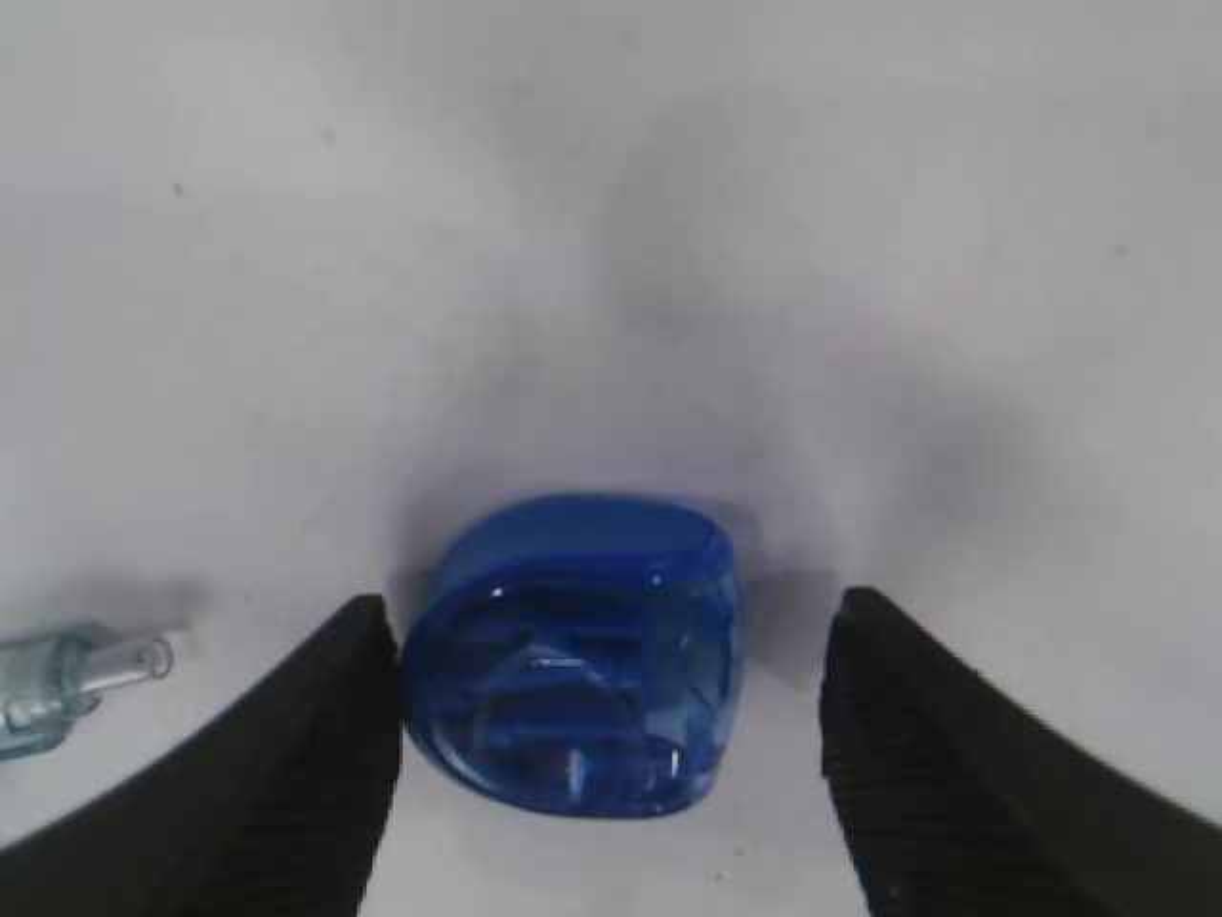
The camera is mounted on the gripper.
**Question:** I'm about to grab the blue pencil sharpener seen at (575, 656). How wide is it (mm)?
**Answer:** 40 millimetres

